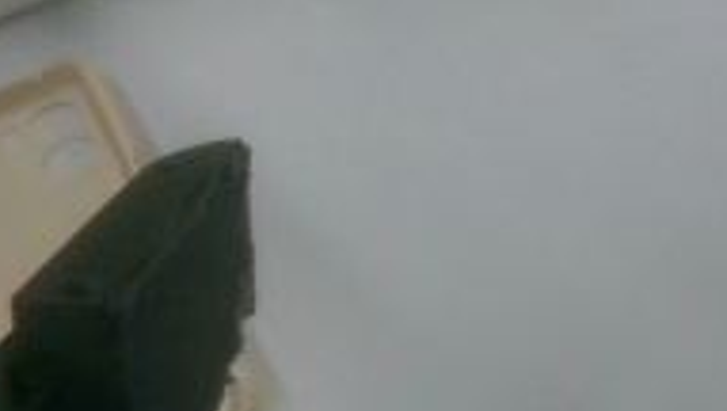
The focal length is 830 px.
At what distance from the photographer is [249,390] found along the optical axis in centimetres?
21.3

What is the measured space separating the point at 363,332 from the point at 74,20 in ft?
0.621

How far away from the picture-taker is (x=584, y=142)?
256mm

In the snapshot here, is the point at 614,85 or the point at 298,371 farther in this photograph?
the point at 614,85

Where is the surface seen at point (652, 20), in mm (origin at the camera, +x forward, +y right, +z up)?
(290, 106, 67)

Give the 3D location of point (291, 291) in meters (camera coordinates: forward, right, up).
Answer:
(0.235, -0.019, -0.023)

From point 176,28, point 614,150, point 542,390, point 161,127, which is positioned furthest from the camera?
point 176,28

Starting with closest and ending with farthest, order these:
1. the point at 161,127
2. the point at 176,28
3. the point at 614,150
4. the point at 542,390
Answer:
the point at 542,390 → the point at 614,150 → the point at 161,127 → the point at 176,28

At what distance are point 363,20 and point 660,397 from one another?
6.97 inches

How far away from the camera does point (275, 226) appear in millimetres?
251

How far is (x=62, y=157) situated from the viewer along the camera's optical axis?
28.2cm

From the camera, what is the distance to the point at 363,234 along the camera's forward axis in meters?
0.245

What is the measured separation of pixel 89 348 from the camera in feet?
0.226

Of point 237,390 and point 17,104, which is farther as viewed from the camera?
point 17,104

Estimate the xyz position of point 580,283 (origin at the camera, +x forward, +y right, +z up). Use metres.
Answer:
(0.223, 0.059, -0.021)

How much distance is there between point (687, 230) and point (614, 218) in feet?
0.067

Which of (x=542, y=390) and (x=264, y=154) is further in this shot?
(x=264, y=154)

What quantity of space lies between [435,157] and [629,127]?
0.063 metres

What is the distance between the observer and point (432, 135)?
267mm

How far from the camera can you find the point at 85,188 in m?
0.271

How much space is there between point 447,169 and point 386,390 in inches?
2.97

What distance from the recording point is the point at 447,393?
209 millimetres

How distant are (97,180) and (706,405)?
0.191 metres
